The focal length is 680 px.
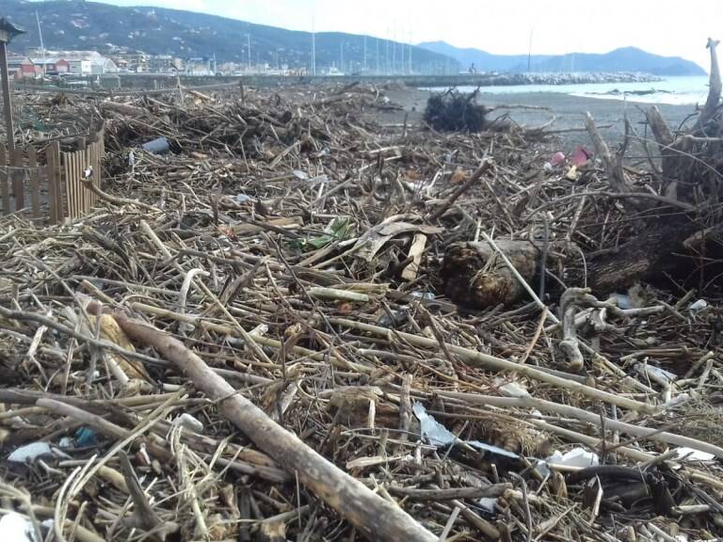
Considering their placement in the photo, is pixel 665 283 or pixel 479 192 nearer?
pixel 665 283

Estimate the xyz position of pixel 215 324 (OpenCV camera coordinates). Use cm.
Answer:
(-84, 31, 389)

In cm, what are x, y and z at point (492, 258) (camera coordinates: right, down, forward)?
(101, -10, 524)

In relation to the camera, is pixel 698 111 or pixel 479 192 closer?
pixel 698 111

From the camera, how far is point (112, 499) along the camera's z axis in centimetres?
252

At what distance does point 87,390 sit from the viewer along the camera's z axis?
3.03 meters

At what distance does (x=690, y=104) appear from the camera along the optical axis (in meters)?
30.4

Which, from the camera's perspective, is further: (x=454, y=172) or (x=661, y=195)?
(x=454, y=172)

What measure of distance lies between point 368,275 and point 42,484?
3.19 m

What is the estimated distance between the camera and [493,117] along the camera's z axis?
77.7 feet

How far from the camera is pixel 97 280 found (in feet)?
14.6

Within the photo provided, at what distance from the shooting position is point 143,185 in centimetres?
872

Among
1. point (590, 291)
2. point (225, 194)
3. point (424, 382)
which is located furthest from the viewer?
point (225, 194)

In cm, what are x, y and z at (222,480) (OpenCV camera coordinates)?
(-55, 84, 270)

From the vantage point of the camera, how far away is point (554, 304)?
5.34m

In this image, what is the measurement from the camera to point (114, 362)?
3.20 metres

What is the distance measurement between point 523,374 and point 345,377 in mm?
1071

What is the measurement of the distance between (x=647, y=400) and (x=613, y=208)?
281cm

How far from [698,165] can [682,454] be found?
10.5 feet

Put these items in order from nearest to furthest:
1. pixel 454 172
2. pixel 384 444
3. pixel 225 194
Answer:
pixel 384 444 < pixel 225 194 < pixel 454 172

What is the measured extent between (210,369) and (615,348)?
2.90 meters

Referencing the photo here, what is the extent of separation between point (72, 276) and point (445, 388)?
2.60m

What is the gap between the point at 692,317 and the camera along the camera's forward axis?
5.04 metres
